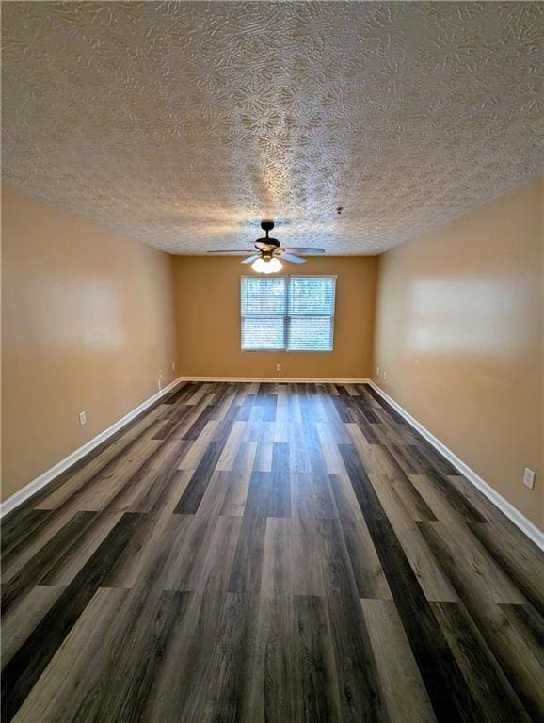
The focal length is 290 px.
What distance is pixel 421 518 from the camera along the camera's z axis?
2.14 m

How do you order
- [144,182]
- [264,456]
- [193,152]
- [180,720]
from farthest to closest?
1. [264,456]
2. [144,182]
3. [193,152]
4. [180,720]

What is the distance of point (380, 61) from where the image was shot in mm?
1051

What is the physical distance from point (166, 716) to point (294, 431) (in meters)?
2.67

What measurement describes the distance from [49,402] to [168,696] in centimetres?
234

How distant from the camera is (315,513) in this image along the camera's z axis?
220cm

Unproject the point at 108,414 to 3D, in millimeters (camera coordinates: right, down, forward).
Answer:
(-1973, 643, 3520)

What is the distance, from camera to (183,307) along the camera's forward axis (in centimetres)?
562

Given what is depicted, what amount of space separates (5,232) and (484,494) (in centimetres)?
426

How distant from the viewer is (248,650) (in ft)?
4.31

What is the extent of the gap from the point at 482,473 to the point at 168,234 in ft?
14.0

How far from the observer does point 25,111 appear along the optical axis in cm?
131

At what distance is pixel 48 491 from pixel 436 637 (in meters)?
2.84

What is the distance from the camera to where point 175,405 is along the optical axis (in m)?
4.58

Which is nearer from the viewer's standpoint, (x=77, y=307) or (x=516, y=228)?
(x=516, y=228)

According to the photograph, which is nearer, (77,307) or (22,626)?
(22,626)

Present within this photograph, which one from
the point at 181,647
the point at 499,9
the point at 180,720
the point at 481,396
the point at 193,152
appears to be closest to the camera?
the point at 499,9

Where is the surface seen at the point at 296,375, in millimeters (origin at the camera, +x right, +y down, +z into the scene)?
(481, 273, 5832)

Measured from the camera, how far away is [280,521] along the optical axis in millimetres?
2119

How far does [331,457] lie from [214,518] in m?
1.37

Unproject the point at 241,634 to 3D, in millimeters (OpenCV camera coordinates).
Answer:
(-144, 1289, 1373)

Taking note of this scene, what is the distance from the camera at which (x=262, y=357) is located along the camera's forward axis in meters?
5.80

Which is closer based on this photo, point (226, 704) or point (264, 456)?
point (226, 704)
